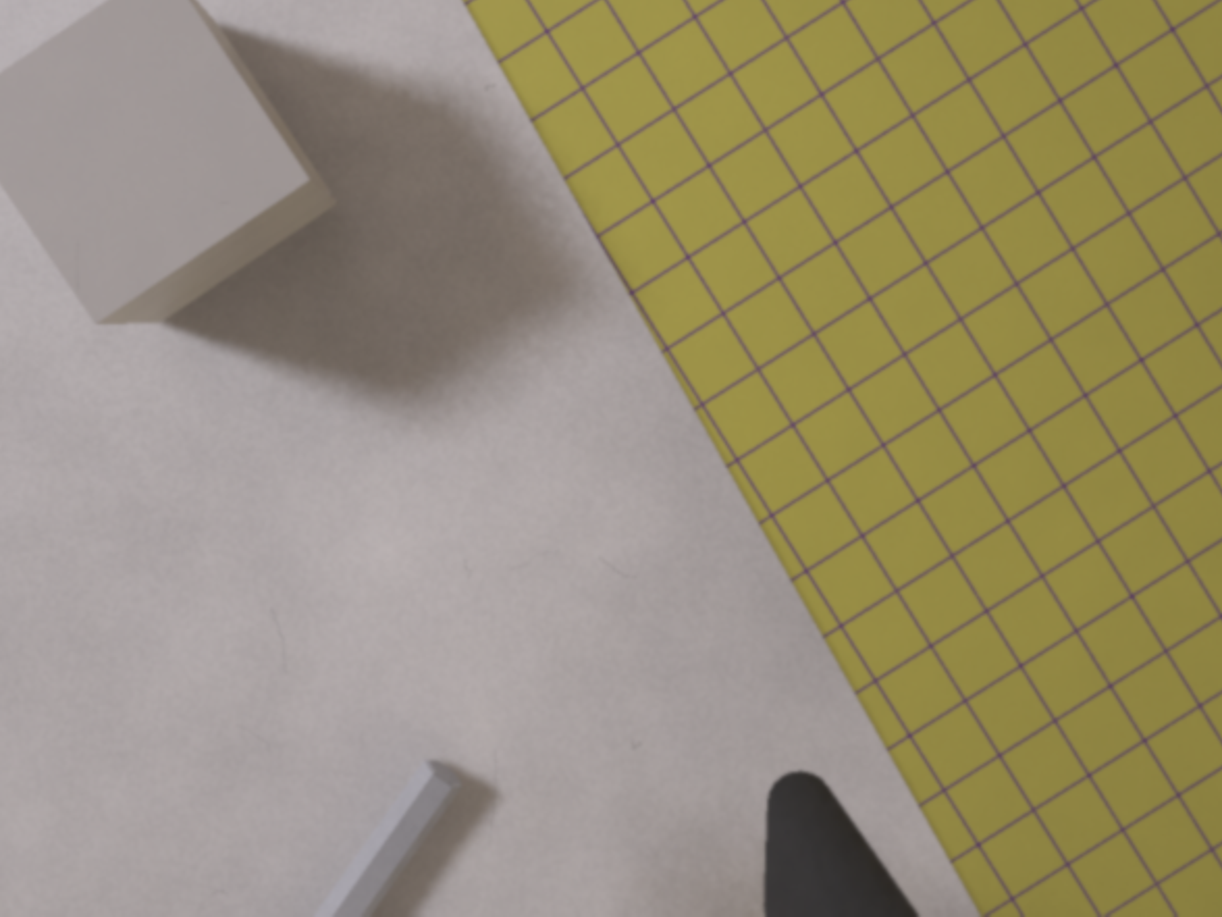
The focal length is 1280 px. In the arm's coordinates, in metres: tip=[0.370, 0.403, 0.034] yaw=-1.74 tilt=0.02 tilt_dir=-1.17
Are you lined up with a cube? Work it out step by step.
Cube: at (142, 152)
Spot straight below the gripper: (407, 655)
Gap right in the image ≈ -0.032 m
Gap up in the image ≈ 0.066 m
Image right, in the arm's axes = (cos(yaw), sin(yaw)) = (cos(-1.74), sin(-1.74)) = (-0.168, -0.986)
Image up, in the arm's axes = (-sin(yaw), cos(yaw)) = (0.986, -0.168)
Move = gap right × image right + gap up × image up = -0.032 × (-0.168, -0.986) + 0.066 × (0.986, -0.168) = (0.070, 0.020) m
Target = tip + move = (0.370, 0.403) + (0.070, 0.020) = (0.440, 0.423) m
Distance to move = √(0.070² + 0.020²) = 0.073 m
Lined up (within 0.02 m)? 0.073 ≥ 0.02, so no
